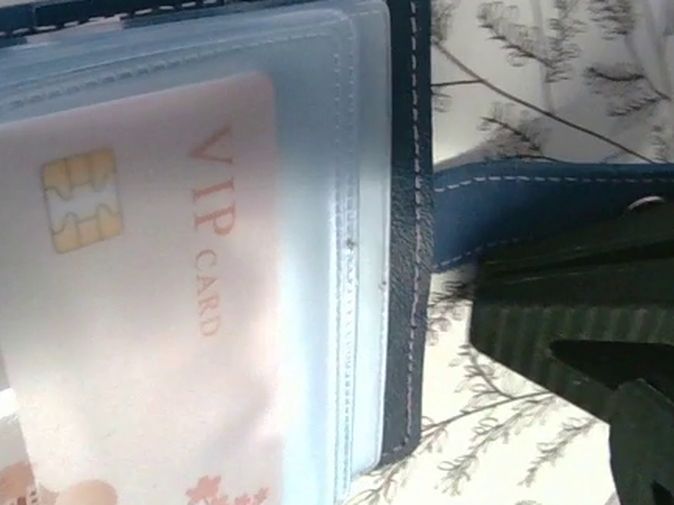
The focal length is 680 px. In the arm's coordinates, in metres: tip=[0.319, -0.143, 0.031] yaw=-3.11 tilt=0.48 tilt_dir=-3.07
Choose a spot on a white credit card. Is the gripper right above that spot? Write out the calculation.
White credit card: at (44, 248)
Going straight down, the gripper lands at: (266, 364)
Gap right in the picture ≈ -0.029 m
Gap up in the picture ≈ 0.031 m
Picture right, in the arm's axes = (cos(yaw), sin(yaw)) = (cos(-3.11), sin(-3.11)) = (-1.000, -0.032)
Picture up, in the arm's axes = (-sin(yaw), cos(yaw)) = (0.032, -1.000)
Move = gap right * picture right + gap up * picture up = -0.029 * (-1.000, -0.032) + 0.031 * (0.032, -1.000) = (0.030, -0.030) m
Goal = tip + move = (0.319, -0.143) + (0.030, -0.030) = (0.349, -0.173) m
Distance to move = sqrt(0.030^2 + (-0.030)^2) = 0.042 m
Lined up (within 0.02 m)? 0.042 >= 0.02, so no
